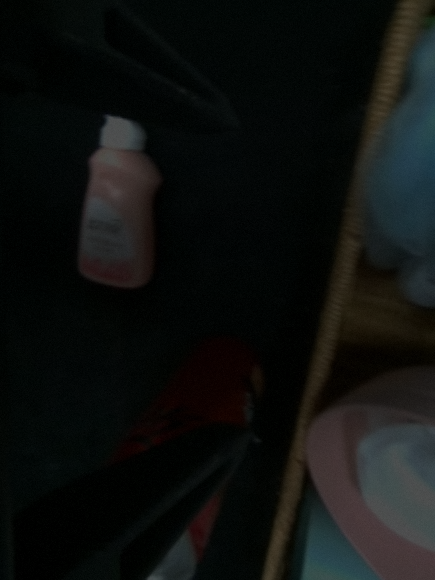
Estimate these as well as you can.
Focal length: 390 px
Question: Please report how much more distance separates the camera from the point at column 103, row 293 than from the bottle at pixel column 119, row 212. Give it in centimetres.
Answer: The range offset of the point at column 103, row 293 beyond the bottle at pixel column 119, row 212 is 6.1 cm.

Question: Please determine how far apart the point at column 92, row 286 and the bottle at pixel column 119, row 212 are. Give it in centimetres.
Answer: distance from the point at column 92, row 286 to the bottle at pixel column 119, row 212 is roughly 8.7 cm

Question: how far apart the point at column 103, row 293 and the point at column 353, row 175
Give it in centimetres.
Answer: The distance from the point at column 103, row 293 to the point at column 353, row 175 is 20.9 cm.

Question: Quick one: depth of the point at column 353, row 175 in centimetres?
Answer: The point at column 353, row 175 appears at a camera distance of 23.9 cm.

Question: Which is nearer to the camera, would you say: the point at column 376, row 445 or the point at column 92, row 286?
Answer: Of the point at column 376, row 445 and the point at column 92, row 286, the shallower in depth is the point at column 376, row 445.

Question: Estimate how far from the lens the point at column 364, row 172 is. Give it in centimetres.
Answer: The depth at the point at column 364, row 172 is 17.2 cm.

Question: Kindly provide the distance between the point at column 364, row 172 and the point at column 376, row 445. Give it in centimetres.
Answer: distance from the point at column 364, row 172 to the point at column 376, row 445 is roughly 13.8 cm

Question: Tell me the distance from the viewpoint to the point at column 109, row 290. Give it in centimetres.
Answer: The z-distance from the camera to the point at column 109, row 290 is 31.6 cm.

